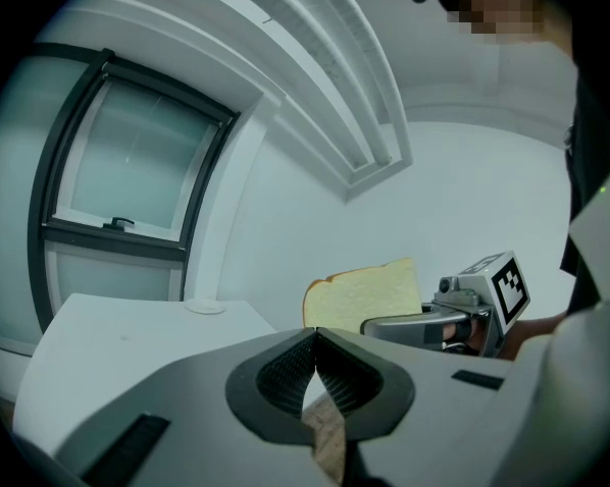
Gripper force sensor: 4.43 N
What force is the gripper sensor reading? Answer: 4.43 N
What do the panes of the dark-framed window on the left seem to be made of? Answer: Frosted glass
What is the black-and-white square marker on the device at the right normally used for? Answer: Visual tracking by cameras
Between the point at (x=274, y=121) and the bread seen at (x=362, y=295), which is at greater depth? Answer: the point at (x=274, y=121)
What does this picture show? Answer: A wrist or gripper camera view of a white room with a frosted window, a white table, a slice of bread and a second gripper device with a black-and-white marker.
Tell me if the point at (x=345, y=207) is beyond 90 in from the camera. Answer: no
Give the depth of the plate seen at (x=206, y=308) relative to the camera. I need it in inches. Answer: 21.8 in
